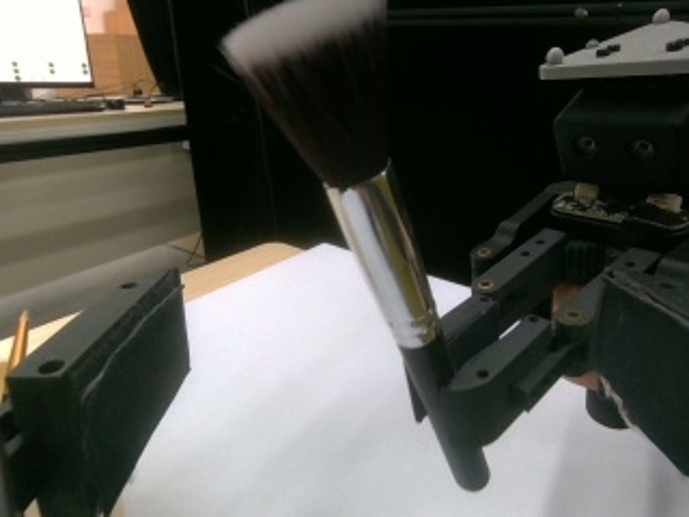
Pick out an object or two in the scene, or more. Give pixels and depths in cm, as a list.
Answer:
- brush (390, 270): 10.0 cm

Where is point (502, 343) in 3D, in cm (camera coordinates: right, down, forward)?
(4.4, 2.4, 13.1)

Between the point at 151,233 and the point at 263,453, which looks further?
the point at 151,233

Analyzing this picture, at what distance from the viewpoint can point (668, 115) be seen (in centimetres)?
14.4

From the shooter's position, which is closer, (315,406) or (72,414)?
(72,414)

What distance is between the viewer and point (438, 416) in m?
0.13

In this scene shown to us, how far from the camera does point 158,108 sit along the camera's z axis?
167.9 centimetres

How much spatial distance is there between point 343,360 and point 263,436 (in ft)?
0.35

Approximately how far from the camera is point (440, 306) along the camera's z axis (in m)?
0.50

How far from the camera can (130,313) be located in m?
0.08

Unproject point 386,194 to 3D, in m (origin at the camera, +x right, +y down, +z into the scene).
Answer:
(0.008, -0.012, 0.091)

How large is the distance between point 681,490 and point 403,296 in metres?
0.30

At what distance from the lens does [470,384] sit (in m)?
0.12

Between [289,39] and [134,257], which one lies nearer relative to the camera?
[289,39]

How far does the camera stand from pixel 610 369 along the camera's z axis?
0.282ft

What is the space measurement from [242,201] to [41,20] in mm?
852

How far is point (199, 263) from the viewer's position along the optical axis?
2119 millimetres

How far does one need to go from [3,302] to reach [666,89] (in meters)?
1.82
